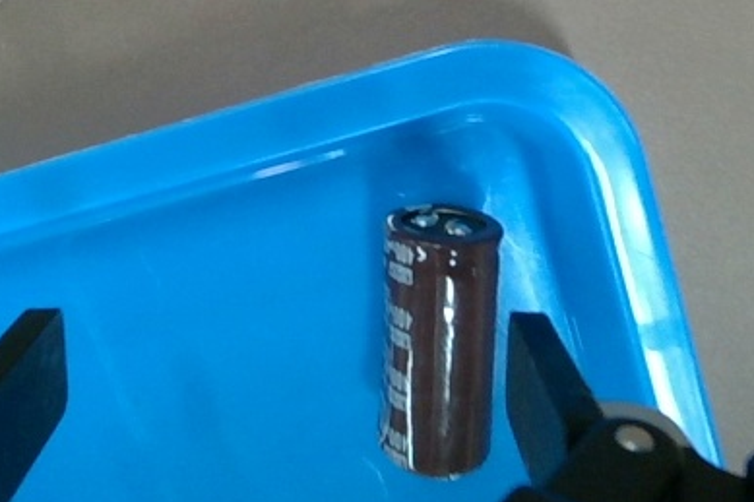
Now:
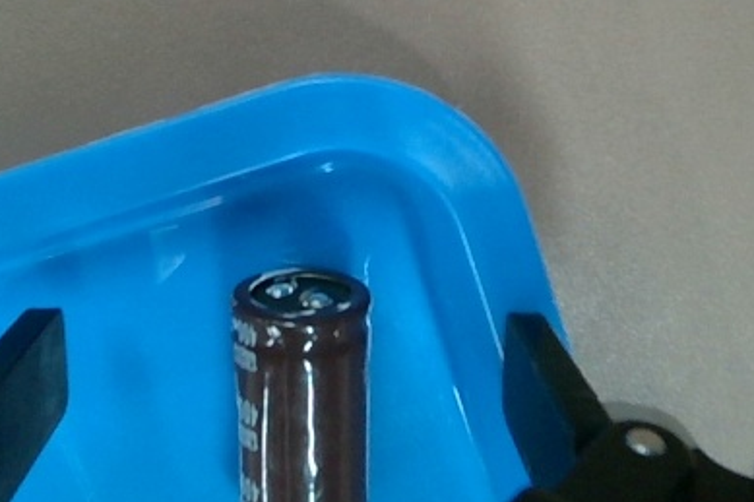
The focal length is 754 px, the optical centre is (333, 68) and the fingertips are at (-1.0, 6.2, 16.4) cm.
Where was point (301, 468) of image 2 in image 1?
[442, 361]
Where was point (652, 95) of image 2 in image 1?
[746, 65]
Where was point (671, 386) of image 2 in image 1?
[749, 315]
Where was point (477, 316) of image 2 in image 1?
[597, 249]
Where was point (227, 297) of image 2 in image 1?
[382, 222]
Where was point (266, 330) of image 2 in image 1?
[416, 251]
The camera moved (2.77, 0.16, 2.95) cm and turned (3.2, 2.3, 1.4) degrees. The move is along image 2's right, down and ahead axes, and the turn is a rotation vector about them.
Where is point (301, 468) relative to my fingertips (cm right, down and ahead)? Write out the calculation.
In image 1: (442, 361)
Lens distortion: small
Corrected for the turn = (442, 361) rotated by (-3.2, -2.3, -1.4) degrees = (421, 406)
Parallax in x = 421 - 301 = 120 px
Pixels from centre = 421 - 333 = 88 px
Depth = (focal length * move right - pixels from centre * move ahead) / parallax = (754 * 2.77 - 88 * 2.95) / 120 = (2088.58 - 259.6) / 120 = 1828.98 / 120 = 15.2 cm
Right of the camera = (x - centre x) * depth / focal length = (301 - 333) * 15.2 / 754 = -0.6 cm
Down from the camera = (y - centre y) * depth / focal length = (468 - 68) * 15.2 / 754 = 8.1 cm
From the fingertips = (right, down, depth) - fingertips = (-0.6, 8.1, 15.2) - (-1.0, 6.2, 16.4) = (0.4, 1.9, -1.2) cm
Would closing now pinch that exact spot? no
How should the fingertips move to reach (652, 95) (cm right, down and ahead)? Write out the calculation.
In image 1: (746, 65)
Lens distortion: small
Corrected for the turn = (746, 65) rotated by (-3.2, -2.3, -1.4) degrees = (708, 97)
Parallax in x = 708 - 652 = 56 px
Pixels from centre = 708 - 333 = 375 px
Depth = (focal length * move right - pixels from centre * move ahead) / parallax = (754 * 2.77 - 375 * 2.95) / 56 = (2088.58 - 1106.25) / 56 = 982.33 / 56 = 17.5 cm
Right of the camera = (x - centre x) * depth / focal length = (652 - 333) * 17.5 / 754 = 7.4 cm
Down from the camera = (y - centre y) * depth / focal length = (95 - 68) * 17.5 / 754 = 0.6 cm
From the fingertips = (right, down, depth) - fingertips = (7.4, 0.6, 17.5) - (-1.0, 6.2, 16.4) = (8.4, -5.6, 1.1) cm
Would closing now pinch that exact spot? no
